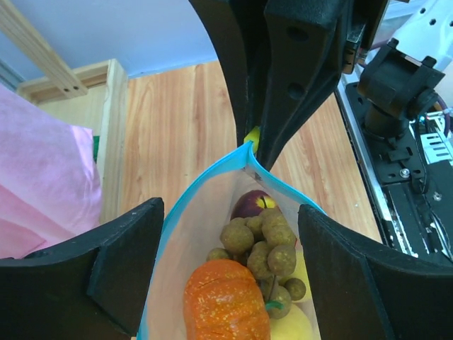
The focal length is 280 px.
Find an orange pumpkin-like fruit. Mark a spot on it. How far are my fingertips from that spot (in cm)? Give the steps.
Where the fingertips would meet: at (229, 206), depth: about 14.9 cm
Orange pumpkin-like fruit: at (224, 304), depth: about 17.3 cm
Ahead = object depth - fingertip depth = 17.3 - 14.9 = 2.4 cm
Right of the fingertips: about -0.4 cm
Down from the fingertips: about 6.4 cm
Total distance = sqrt(ahead^2 + right^2 + down^2) = sqrt(2.4^2 + (-0.4)^2 + 6.4^2) = 6.8 cm
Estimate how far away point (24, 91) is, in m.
0.612
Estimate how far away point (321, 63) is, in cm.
10.1
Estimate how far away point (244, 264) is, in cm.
23.6
